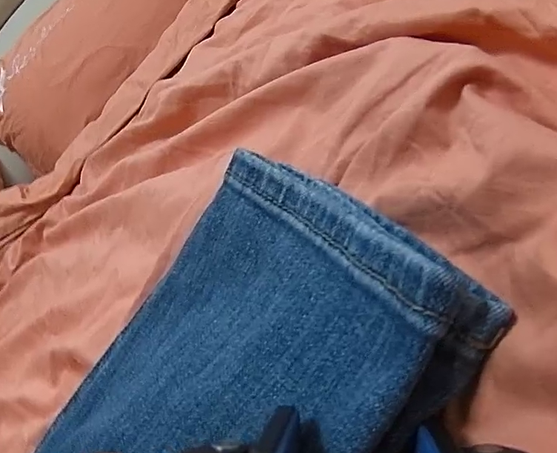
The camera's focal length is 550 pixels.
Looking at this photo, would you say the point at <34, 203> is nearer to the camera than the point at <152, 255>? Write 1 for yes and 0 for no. 0
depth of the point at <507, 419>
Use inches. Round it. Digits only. 5
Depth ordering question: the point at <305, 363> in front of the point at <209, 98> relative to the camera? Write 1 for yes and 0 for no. 1
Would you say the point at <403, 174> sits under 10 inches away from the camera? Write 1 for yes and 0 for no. 1
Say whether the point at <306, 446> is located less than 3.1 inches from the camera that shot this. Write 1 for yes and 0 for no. 0
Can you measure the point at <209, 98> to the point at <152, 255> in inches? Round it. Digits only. 6
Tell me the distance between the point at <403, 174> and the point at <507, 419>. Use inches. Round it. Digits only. 4
